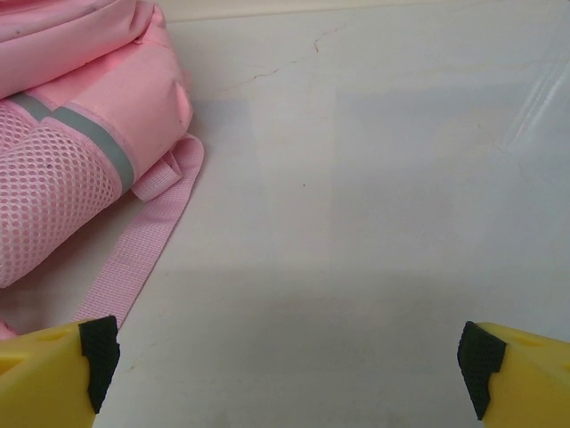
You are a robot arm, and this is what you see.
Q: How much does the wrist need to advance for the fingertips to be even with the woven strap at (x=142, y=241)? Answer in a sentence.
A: That'd be 0.096 meters.
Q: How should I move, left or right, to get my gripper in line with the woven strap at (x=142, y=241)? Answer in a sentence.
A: The answer is left.
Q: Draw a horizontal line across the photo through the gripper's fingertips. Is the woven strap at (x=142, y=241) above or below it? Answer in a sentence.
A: In the photo, the woven strap at (x=142, y=241) is above the gripper's fingertips.
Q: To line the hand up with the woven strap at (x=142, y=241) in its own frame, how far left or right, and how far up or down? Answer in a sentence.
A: It's 0.080 meters to the left and 0.028 meters down.
